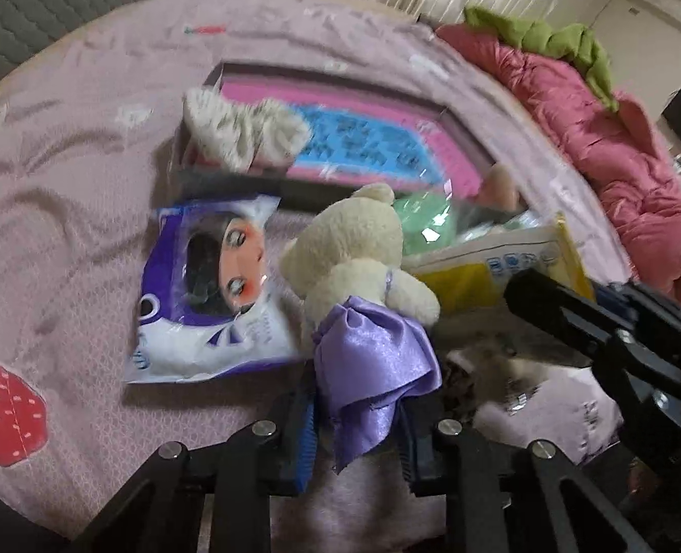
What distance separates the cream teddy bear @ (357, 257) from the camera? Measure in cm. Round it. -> About 12 centimeters.
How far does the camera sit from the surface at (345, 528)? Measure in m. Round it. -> It's 0.12 meters away.
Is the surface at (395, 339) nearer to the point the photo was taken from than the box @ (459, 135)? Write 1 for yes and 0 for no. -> 1
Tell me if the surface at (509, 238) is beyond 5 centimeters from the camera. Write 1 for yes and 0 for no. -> 1
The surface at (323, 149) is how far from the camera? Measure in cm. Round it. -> 26 centimeters or so.
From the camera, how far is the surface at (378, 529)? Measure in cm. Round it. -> Somewhere near 12 centimeters.
